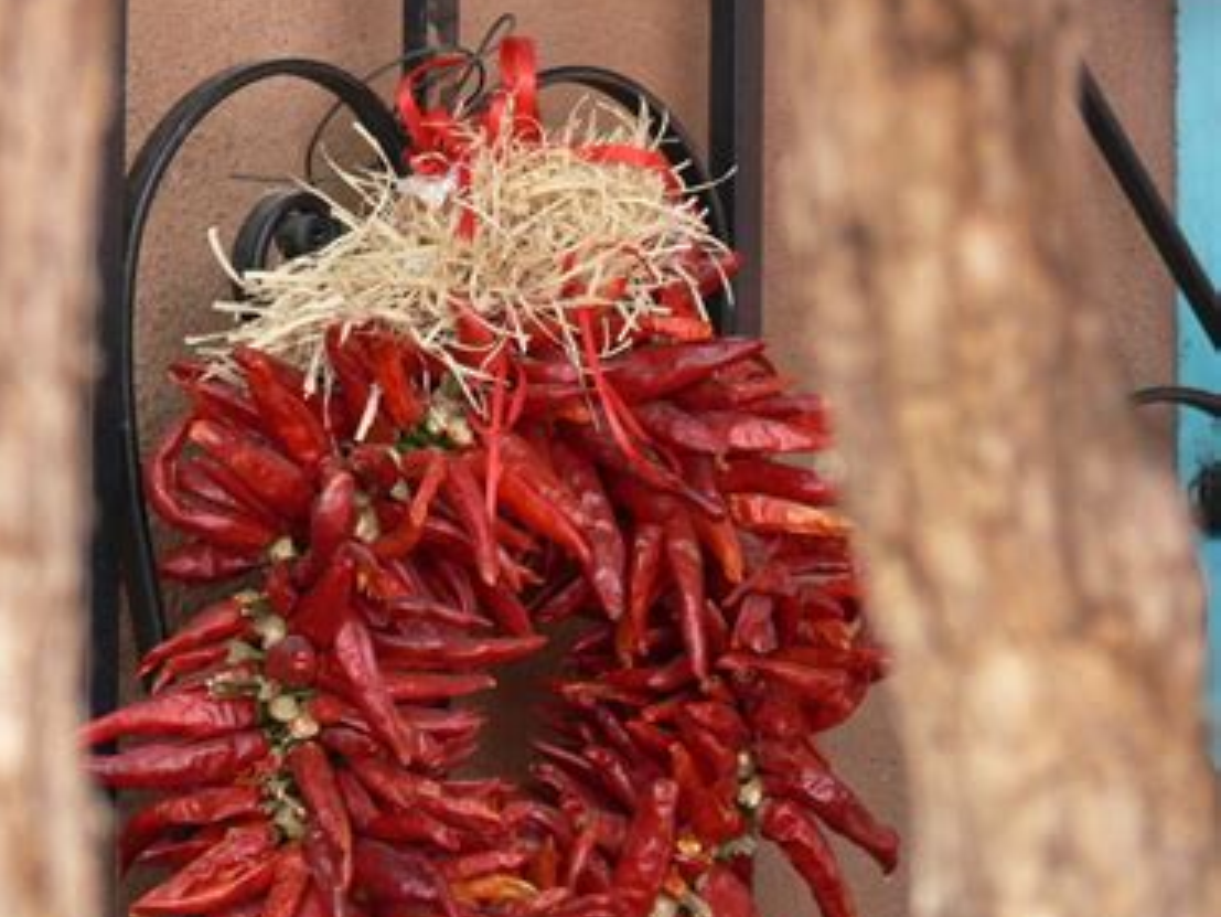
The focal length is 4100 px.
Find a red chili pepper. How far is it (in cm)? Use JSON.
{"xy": [180, 763], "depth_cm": 152.1}
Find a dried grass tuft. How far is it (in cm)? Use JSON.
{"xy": [491, 266], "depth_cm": 155.5}
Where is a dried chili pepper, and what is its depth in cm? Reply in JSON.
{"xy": [822, 882], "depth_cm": 169.8}
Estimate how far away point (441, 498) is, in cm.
154.2
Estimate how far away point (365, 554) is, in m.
1.509
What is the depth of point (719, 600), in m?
1.653
